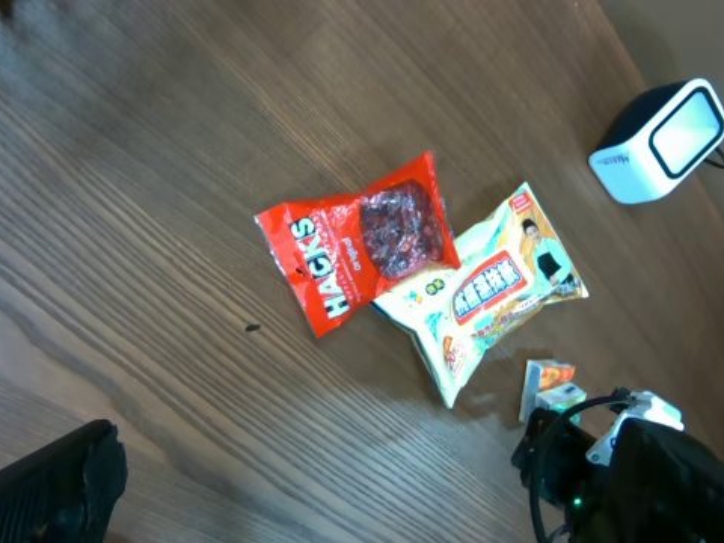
Input: Is the yellow wipes pack on the left-hand side of the gripper?
Output: Nope.
Input: is the robot hand on the right or left of the red foil packet in this shot?
Output: Right.
Input: After the gripper moves 9 in in its pointing direction, are the fingertips short of the point level with the red foil packet?
Output: Yep.
Input: Is 7.5 in of forward travel enough to carry the fingertips beyond the point where they line up with the yellow wipes pack?
Output: Nope.
